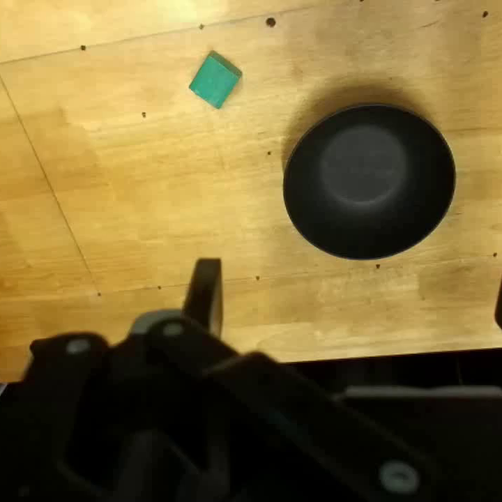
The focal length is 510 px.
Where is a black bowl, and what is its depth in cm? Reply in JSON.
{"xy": [369, 171], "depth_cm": 46.3}
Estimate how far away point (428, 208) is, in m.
0.451
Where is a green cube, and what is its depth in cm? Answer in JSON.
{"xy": [217, 75], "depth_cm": 42.1}
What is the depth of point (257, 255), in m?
0.527
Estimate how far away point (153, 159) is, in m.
0.480
